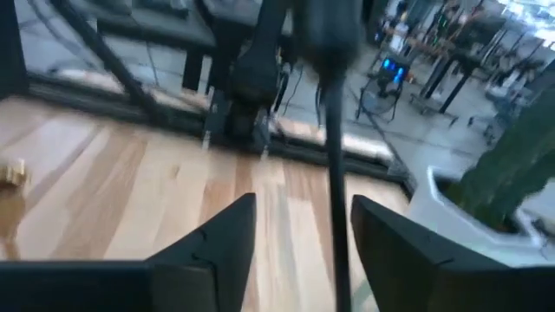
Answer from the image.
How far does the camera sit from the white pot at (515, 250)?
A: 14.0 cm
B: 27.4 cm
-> B: 27.4 cm
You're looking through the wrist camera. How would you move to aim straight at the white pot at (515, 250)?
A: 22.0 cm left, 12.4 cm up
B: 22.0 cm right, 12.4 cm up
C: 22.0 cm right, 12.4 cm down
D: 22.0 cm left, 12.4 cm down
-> C: 22.0 cm right, 12.4 cm down
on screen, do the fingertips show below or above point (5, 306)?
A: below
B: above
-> B: above
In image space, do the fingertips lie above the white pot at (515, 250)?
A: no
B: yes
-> B: yes
